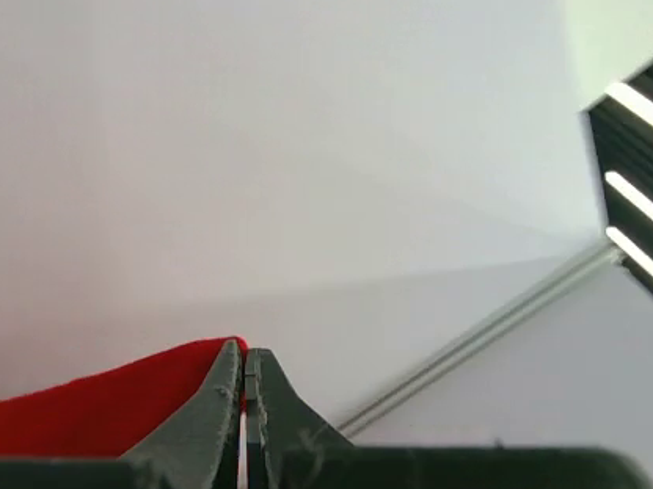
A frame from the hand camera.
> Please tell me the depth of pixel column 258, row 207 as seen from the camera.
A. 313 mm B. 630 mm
B
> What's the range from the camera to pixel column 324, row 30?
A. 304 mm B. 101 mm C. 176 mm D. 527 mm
D
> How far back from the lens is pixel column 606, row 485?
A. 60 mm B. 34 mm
B
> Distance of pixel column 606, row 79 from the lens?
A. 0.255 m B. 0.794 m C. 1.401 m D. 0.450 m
B
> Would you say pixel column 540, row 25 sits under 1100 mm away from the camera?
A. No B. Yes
B
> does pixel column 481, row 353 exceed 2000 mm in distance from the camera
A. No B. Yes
A
